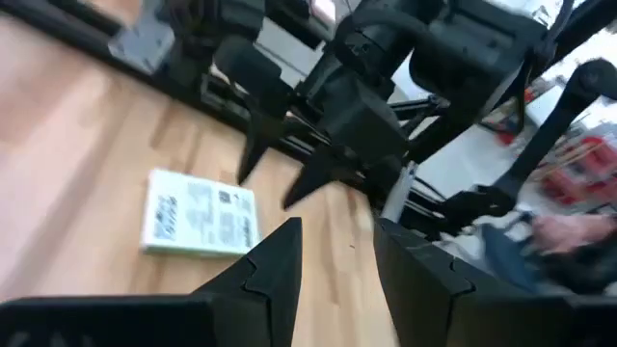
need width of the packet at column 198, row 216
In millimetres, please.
around 117 millimetres
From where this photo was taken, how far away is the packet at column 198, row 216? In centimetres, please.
around 31.6 centimetres
